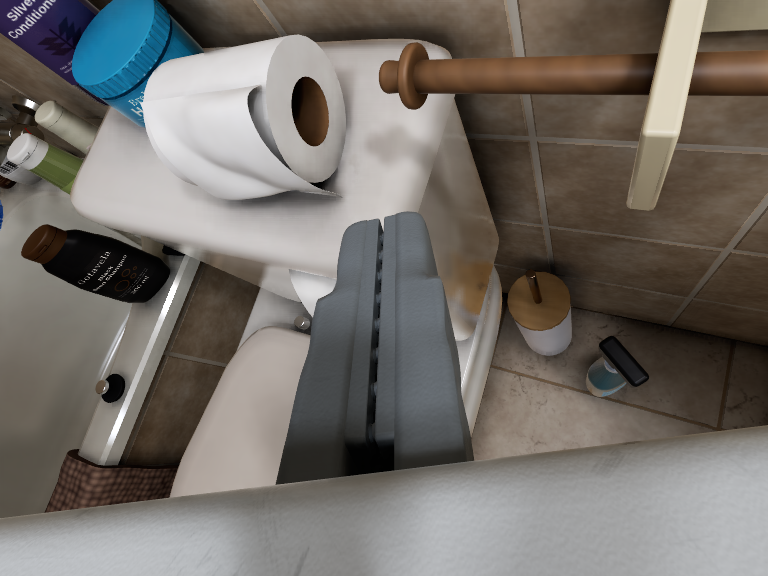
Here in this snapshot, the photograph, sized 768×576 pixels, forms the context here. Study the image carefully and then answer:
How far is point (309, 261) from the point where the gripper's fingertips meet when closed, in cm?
17.6

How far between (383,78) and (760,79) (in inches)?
5.90

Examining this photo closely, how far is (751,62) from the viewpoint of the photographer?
0.16m

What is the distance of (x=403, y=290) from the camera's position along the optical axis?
9.3cm

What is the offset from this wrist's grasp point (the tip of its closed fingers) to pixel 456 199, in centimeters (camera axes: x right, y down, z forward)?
(6.2, -5.6, 25.8)

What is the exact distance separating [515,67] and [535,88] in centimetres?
1.2

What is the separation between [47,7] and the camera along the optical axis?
1.223 ft

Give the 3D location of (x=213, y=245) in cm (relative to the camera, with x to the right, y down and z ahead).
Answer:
(-13.4, -3.3, 35.7)

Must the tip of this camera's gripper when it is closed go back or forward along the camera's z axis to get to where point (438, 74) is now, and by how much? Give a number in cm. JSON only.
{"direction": "forward", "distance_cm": 6.5}

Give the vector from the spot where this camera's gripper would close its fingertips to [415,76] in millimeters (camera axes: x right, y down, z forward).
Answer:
(13, -78, 71)

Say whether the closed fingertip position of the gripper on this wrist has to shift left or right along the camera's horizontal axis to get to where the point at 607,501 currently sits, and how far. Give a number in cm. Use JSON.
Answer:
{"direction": "right", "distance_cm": 1.7}

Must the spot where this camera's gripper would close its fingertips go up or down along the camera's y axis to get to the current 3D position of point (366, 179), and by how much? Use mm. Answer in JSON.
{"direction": "up", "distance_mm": 51}

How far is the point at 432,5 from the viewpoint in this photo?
0.31 meters

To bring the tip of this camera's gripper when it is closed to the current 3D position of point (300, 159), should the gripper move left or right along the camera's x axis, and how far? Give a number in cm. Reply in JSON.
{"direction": "left", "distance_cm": 5.3}

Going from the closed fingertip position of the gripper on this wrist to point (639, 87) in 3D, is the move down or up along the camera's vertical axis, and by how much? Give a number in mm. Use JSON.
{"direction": "up", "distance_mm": 56}

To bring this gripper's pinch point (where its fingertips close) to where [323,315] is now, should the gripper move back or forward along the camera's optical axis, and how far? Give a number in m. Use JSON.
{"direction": "back", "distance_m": 0.051}

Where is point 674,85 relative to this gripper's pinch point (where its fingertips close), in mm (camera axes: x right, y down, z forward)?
(92, -43, 2)

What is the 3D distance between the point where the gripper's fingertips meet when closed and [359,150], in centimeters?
18.7

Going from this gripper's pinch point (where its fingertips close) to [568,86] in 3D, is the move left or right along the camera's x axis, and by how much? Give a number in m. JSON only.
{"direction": "right", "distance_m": 0.074}
